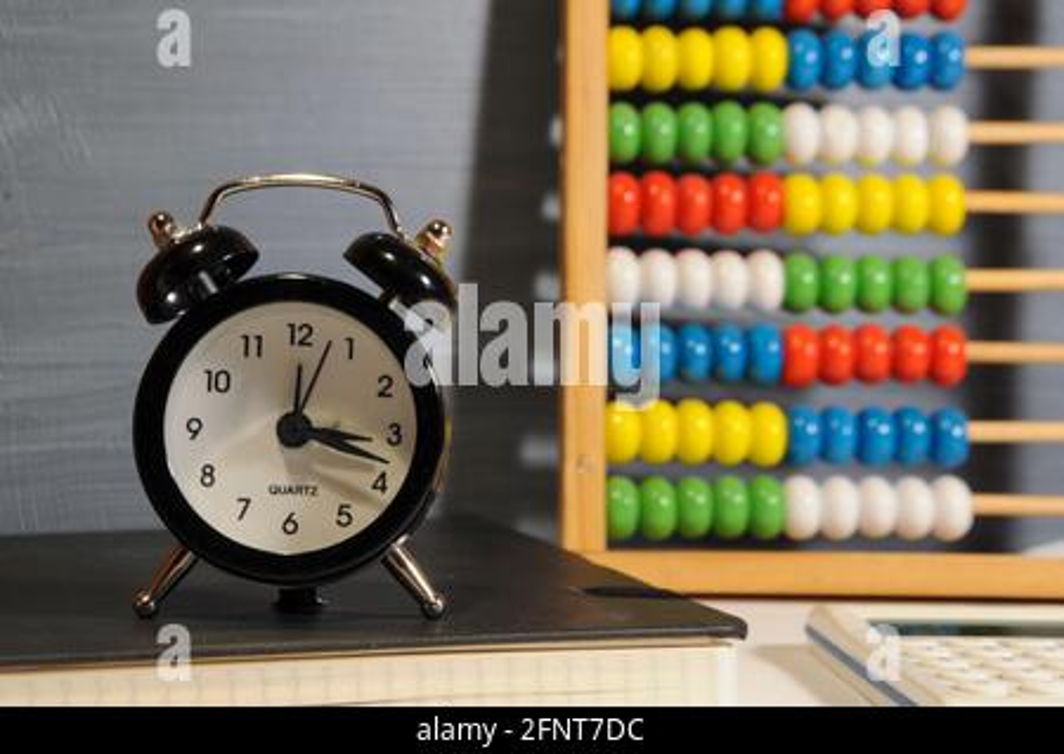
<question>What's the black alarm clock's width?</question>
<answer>about 6.0 cm</answer>
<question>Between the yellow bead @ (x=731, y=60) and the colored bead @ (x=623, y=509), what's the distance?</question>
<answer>about 11.9 cm</answer>
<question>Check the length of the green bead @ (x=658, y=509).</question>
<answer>about 1.6 cm</answer>
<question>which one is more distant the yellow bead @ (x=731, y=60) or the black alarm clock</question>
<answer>the yellow bead</answer>
